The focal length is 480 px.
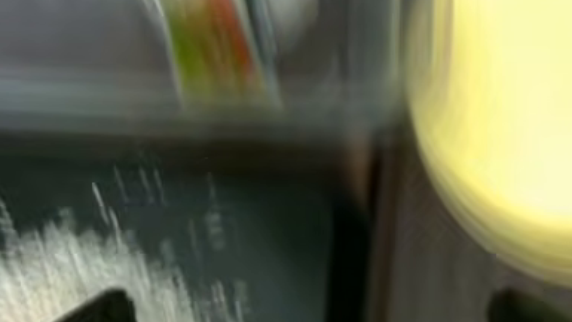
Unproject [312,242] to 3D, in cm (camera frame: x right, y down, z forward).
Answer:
(1.3, 3.9, 23.3)

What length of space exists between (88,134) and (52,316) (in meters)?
0.084

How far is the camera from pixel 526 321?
78 millimetres

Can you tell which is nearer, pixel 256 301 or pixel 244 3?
pixel 244 3

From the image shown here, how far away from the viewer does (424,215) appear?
0.236 m

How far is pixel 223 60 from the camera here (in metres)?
0.210

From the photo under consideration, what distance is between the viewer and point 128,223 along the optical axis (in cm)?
22.9

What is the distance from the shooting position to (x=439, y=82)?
229 mm

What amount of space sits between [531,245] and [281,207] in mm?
123

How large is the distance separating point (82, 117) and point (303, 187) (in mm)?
109

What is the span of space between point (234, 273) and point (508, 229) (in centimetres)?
13.5

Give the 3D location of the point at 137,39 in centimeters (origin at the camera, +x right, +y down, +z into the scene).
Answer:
(-7.1, -5.8, 23.2)

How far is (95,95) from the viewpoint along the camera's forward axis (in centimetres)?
23.0

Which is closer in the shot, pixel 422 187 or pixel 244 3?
pixel 244 3

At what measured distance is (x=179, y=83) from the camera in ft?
0.753

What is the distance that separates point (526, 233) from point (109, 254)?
0.655 feet

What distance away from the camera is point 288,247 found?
232 mm

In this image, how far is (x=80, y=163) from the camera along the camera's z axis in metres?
0.229

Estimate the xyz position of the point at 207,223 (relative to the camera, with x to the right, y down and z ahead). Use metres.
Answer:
(-0.037, 0.029, 0.231)

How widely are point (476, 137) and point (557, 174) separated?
0.153 feet
